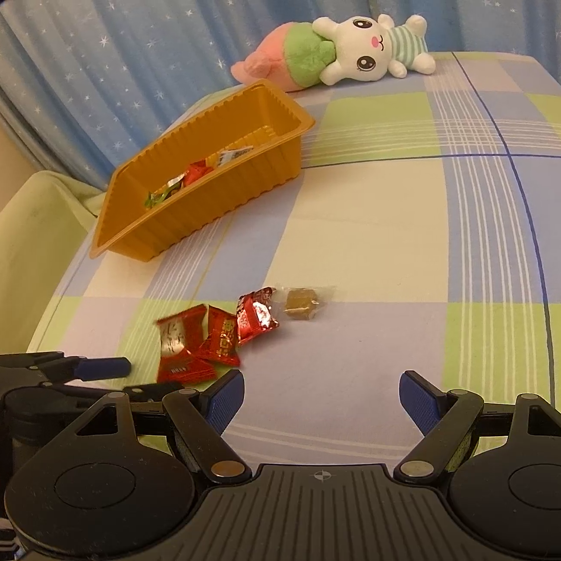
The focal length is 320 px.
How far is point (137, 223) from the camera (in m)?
0.273
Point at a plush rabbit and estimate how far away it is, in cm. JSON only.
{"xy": [366, 52], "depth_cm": 39.0}
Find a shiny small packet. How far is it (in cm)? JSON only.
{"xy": [256, 315], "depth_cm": 23.4}
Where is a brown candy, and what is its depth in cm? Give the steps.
Position in the image: (299, 302)
Edge pixels: (284, 304), (319, 304)
Apparent span = 319 − 284 = 35 px
True span ≈ 2.6 cm
Depth = focal length × true span ÷ apparent span = 320 × 2.6 ÷ 35 = 23.8 cm
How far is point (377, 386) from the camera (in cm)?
19.5
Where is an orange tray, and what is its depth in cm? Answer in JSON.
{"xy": [254, 181], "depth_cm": 31.4}
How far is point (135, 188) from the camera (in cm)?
41.3
